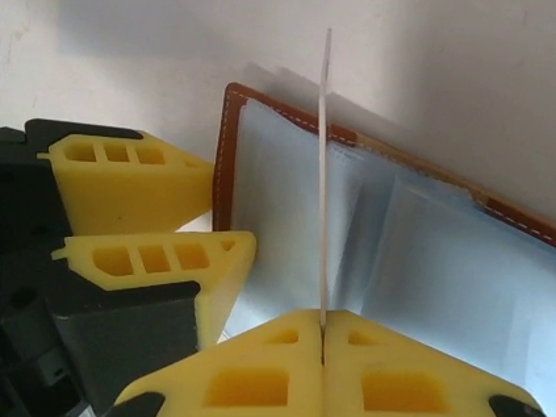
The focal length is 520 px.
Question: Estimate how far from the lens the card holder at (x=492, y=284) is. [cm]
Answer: 12.0

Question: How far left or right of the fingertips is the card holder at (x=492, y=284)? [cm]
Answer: 3.9 right

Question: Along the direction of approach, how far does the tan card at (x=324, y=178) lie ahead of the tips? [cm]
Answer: 6.2

